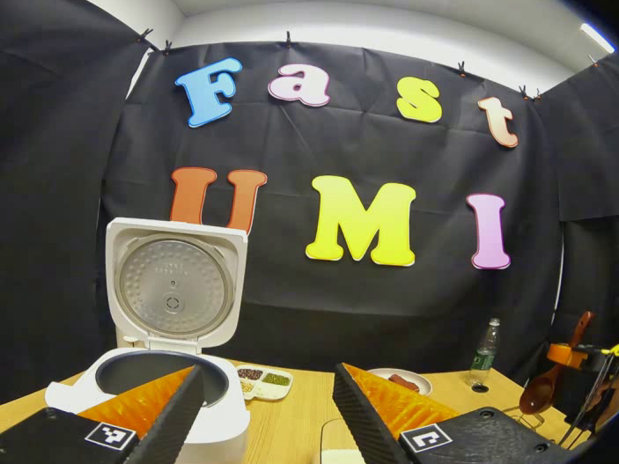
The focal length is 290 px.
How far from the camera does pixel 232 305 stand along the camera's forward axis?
1.369 ft

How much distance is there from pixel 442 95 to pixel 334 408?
49.99 inches

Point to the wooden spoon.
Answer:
(550,379)

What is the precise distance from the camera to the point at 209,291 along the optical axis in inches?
15.99

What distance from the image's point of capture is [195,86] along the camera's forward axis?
891 millimetres

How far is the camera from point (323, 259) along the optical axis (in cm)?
84.9

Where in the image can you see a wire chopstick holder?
[532,419]

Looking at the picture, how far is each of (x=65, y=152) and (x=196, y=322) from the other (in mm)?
759

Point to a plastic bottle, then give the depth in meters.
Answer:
(483,353), 0.585 meters

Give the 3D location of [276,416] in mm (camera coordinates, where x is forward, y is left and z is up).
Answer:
(434, 54, -409)

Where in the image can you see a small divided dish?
(265,379)

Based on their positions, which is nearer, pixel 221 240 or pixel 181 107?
pixel 221 240

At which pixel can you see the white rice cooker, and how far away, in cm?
(217,449), 16.3 cm

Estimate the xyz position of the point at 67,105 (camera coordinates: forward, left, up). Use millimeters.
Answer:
(556, 758, 494)

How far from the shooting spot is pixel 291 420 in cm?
42.6

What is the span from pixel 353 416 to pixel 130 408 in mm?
102

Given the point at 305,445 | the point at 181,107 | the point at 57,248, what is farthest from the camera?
the point at 181,107

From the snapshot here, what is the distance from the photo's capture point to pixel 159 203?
81.6cm

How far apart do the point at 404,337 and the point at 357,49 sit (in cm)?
127.6

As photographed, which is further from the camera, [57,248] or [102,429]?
[57,248]

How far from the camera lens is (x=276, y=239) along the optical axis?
84.8 cm

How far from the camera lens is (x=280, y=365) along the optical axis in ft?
2.575
